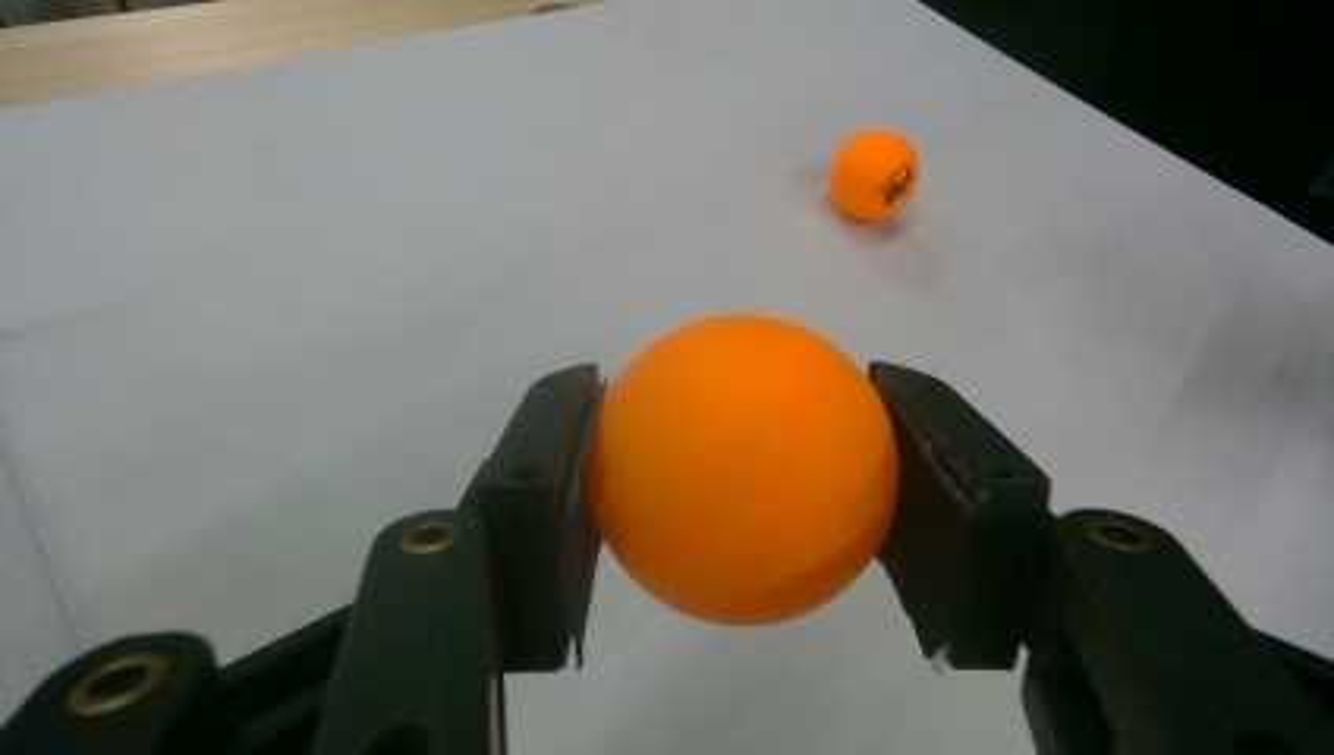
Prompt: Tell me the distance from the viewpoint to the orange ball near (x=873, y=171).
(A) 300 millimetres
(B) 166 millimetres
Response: A

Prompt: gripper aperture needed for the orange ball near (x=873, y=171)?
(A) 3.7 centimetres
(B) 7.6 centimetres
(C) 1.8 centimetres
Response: A

